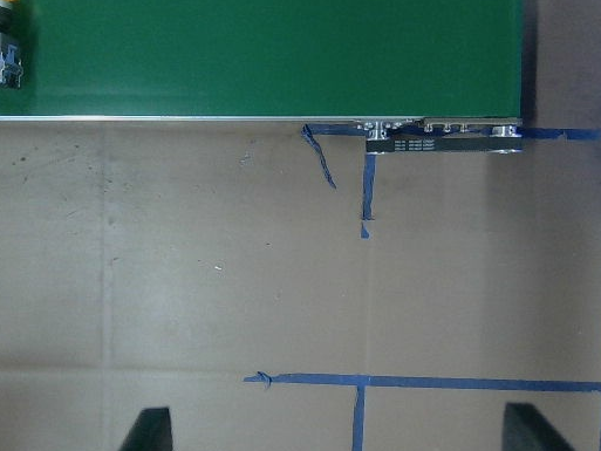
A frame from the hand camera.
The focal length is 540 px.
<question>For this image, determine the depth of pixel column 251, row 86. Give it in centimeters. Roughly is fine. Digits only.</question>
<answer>44</answer>
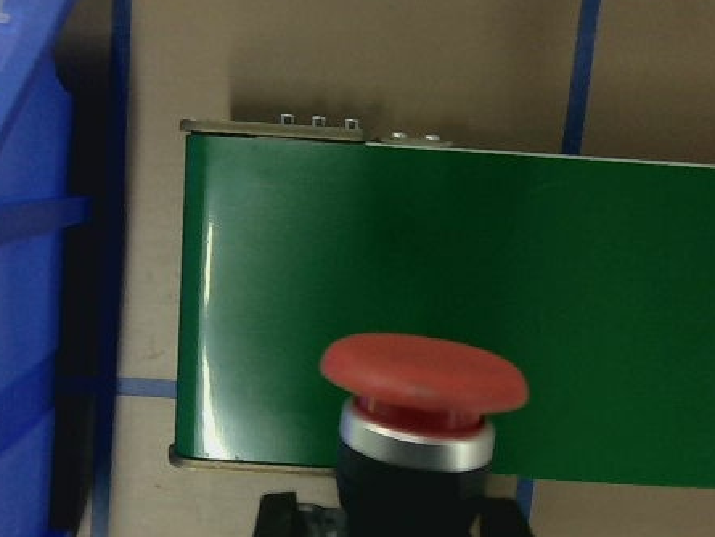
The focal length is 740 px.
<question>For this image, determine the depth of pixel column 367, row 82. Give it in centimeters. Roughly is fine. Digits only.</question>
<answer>38</answer>
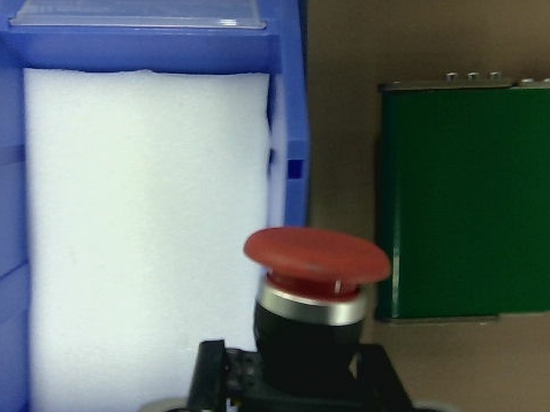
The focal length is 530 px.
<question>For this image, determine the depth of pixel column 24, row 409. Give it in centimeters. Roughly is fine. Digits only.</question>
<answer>38</answer>
